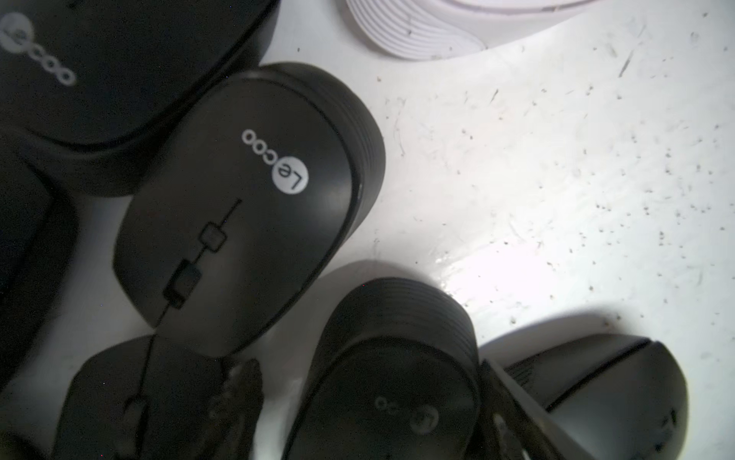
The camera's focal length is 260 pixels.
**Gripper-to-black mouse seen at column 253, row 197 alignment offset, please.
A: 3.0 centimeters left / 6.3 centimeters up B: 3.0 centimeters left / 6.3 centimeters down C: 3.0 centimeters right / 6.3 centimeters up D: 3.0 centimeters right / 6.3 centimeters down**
A

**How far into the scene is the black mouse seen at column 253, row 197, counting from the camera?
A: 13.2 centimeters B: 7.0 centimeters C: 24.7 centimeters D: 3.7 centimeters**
B

